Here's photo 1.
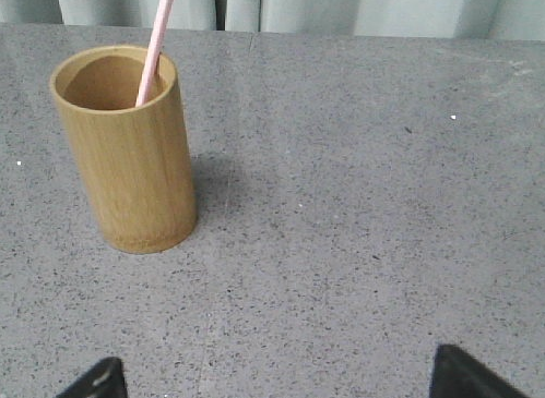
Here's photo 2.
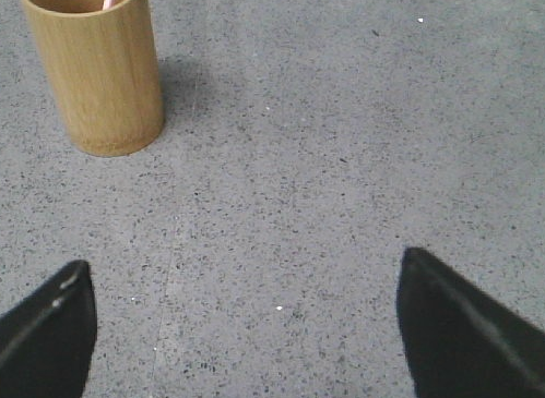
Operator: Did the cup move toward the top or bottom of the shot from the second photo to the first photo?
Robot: bottom
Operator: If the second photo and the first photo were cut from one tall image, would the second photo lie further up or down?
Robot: down
